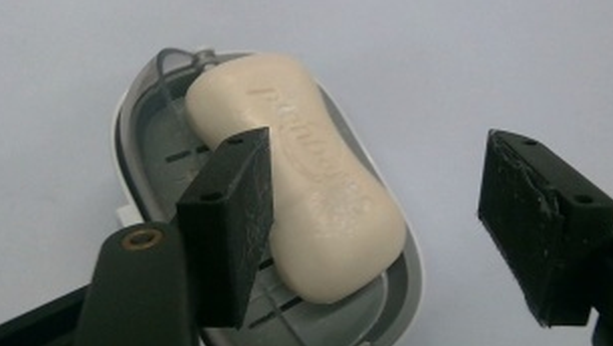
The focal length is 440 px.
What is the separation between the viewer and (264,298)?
0.477 ft

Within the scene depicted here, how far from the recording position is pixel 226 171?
0.288 ft

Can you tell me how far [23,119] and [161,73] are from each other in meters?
0.086

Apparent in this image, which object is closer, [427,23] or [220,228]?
[220,228]

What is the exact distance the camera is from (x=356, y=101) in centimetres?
21.3

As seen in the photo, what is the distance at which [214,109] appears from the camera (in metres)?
0.147

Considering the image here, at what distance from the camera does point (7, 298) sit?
181mm

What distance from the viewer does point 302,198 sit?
0.446 feet

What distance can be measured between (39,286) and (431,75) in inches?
7.77

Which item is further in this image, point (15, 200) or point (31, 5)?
point (31, 5)

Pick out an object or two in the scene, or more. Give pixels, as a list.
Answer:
- soap dish (396, 324)

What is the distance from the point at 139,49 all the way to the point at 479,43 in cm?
17.2

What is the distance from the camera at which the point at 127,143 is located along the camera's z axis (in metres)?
0.155

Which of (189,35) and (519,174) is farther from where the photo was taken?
(189,35)

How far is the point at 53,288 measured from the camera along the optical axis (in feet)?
0.598

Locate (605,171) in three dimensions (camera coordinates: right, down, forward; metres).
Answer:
(0.153, -0.001, 0.208)

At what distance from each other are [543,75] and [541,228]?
0.175 meters

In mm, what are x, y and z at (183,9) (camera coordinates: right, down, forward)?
(-60, -81, 221)
